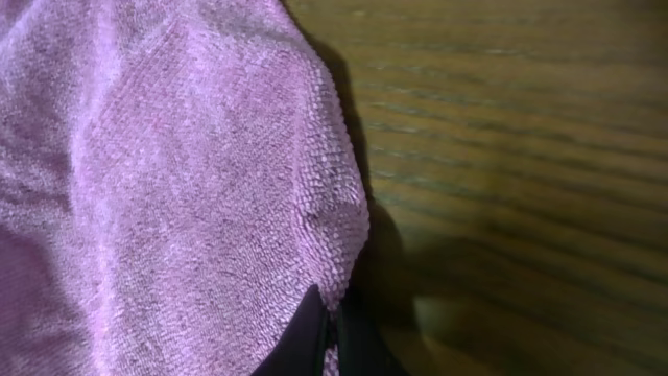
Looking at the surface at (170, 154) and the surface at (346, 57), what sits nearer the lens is the surface at (346, 57).
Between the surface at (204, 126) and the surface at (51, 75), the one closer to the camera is the surface at (204, 126).
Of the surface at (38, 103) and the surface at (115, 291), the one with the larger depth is the surface at (38, 103).
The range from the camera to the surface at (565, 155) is 8.1 centimetres.
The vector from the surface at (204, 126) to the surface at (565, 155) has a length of 11.1 centimetres.
